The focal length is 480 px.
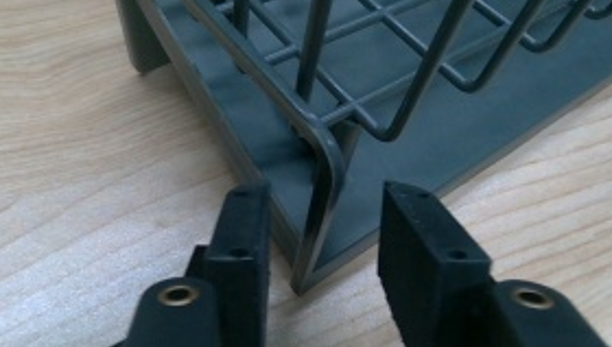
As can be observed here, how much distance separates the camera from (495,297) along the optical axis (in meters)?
0.069

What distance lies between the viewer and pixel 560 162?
0.167 m

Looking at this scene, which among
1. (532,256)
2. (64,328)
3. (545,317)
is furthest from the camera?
(532,256)

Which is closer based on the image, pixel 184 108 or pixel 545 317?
pixel 545 317

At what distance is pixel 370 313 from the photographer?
0.420 feet

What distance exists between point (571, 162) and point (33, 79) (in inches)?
7.23

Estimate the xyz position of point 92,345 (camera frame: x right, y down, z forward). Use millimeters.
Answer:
(-53, 43, 113)

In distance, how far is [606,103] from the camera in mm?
187

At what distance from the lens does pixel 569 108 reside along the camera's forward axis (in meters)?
0.175

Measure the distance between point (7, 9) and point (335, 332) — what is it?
160 mm

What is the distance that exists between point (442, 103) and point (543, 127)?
44 mm

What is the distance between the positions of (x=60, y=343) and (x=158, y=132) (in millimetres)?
69

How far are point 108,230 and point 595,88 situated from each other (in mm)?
174

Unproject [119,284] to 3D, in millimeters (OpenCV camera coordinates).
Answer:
(-50, 30, 122)

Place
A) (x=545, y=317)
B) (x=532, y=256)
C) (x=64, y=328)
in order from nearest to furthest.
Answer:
(x=545, y=317)
(x=64, y=328)
(x=532, y=256)

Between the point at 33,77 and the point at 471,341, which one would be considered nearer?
the point at 471,341

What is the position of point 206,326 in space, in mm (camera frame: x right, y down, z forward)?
(-13, 20, 61)

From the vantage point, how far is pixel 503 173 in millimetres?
161

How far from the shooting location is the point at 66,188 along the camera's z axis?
134 millimetres

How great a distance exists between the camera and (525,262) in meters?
0.143

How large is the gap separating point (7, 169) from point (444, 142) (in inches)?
5.09

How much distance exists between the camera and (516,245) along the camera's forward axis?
0.480 feet

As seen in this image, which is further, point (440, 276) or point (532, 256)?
point (532, 256)
